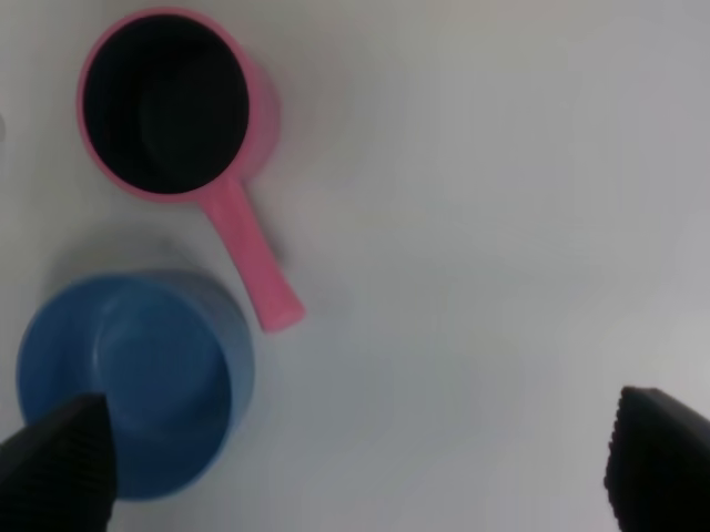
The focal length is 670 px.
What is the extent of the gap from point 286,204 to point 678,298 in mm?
210

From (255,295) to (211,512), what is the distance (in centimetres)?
16.1

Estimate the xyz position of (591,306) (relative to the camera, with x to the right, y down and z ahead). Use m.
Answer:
(0.124, 0.019, 0.348)

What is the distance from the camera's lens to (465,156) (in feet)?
1.158

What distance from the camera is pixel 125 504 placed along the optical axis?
1.341 feet

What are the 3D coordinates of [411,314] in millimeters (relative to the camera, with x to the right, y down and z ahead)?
(32, 24, 366)

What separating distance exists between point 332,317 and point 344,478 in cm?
9.3

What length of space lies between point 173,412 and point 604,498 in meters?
0.242

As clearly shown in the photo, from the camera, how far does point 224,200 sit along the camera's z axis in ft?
1.055

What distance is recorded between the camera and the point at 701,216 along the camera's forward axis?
0.335 meters

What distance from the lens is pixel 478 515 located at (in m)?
0.370

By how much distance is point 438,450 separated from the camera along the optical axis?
1.216 ft

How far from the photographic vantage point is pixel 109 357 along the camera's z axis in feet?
1.278

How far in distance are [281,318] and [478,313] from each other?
111 mm

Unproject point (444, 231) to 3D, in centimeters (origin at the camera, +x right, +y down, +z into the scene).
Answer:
(4.9, -2.1, 35.9)

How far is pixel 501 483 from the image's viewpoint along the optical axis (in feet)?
1.201

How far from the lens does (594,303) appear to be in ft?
1.142

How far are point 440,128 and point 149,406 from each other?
230mm
